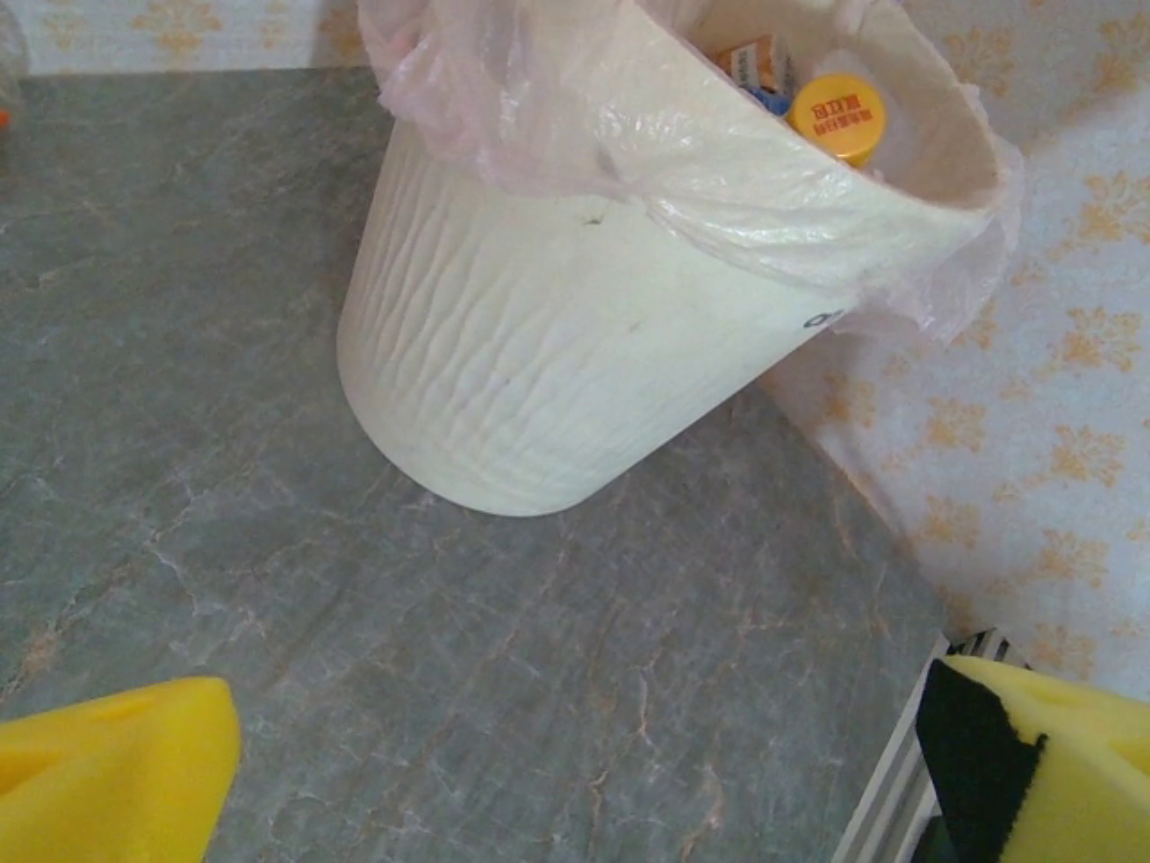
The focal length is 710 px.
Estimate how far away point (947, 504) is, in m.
0.64
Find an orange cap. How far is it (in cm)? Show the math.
Pixel: (836, 112)
Opposite edges: (798, 93), (881, 135)
Size in the image = √((881 - 798)² + (135 - 93)²) = 93 px
Physical size ≈ 3.0 cm
Depth = focal length · physical size / size in the image = 710 · 3.0 / 93 = 22.9 cm
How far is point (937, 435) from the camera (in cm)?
62.4
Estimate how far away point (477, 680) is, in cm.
39.1
